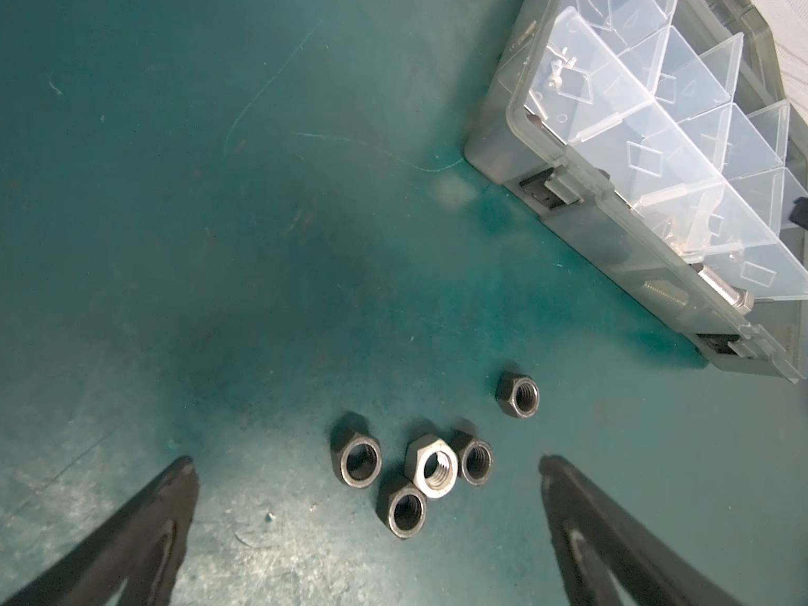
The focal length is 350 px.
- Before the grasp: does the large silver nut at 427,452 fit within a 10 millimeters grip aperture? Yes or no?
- no
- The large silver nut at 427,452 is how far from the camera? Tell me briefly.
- Approximately 167 millimeters.
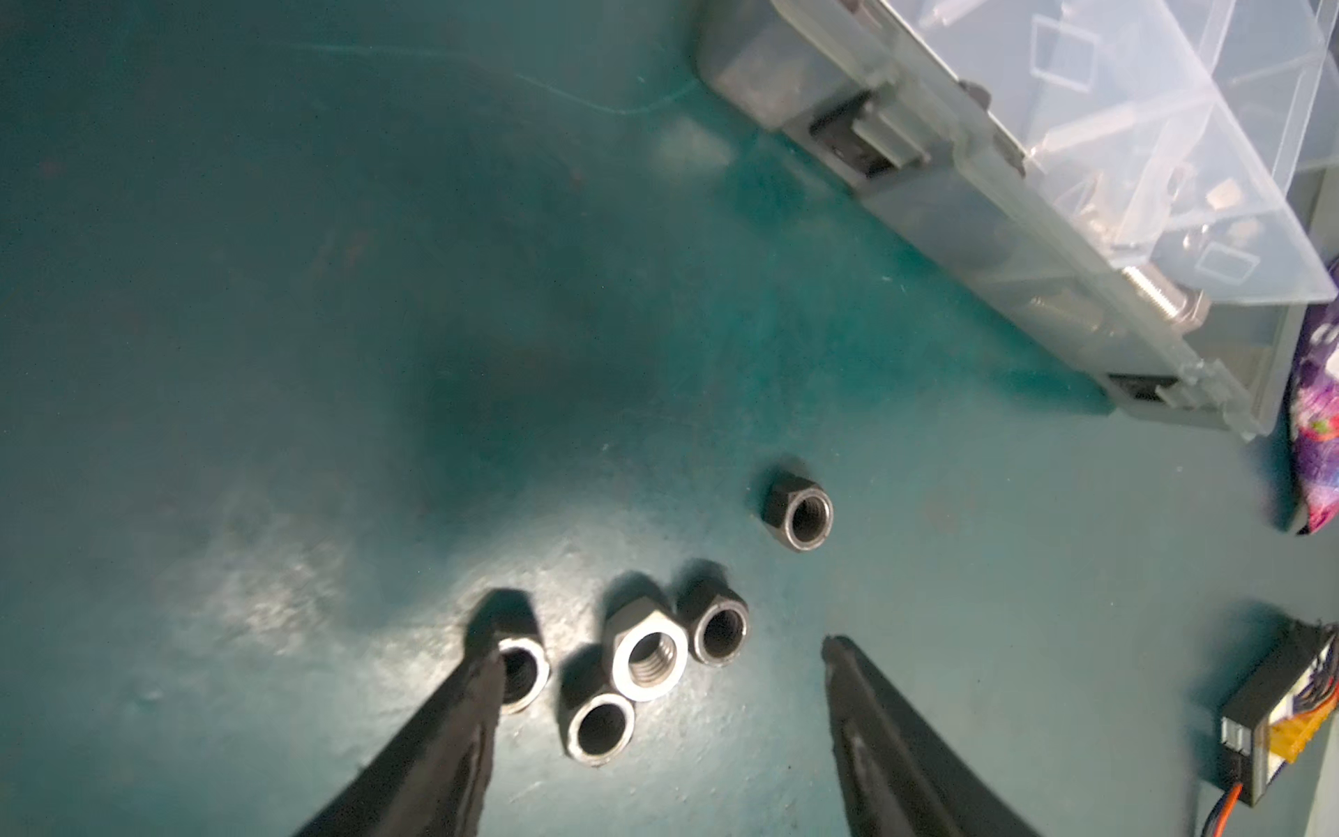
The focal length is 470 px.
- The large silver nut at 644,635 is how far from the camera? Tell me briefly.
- Approximately 136 millimeters.
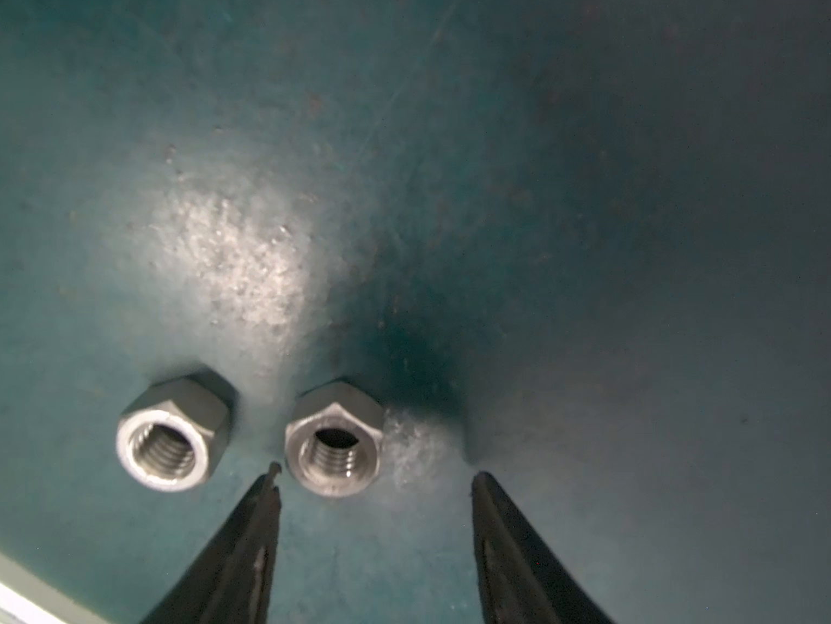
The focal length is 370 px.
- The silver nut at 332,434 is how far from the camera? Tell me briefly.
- Approximately 102 millimeters.
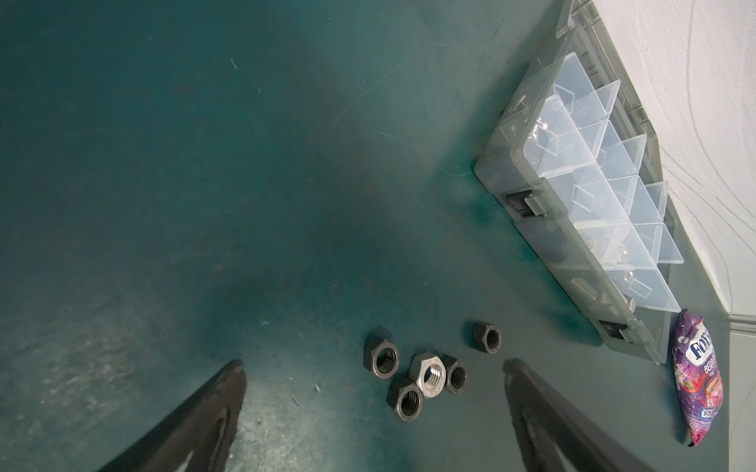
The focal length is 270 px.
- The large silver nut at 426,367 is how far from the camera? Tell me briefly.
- Approximately 180 millimeters.
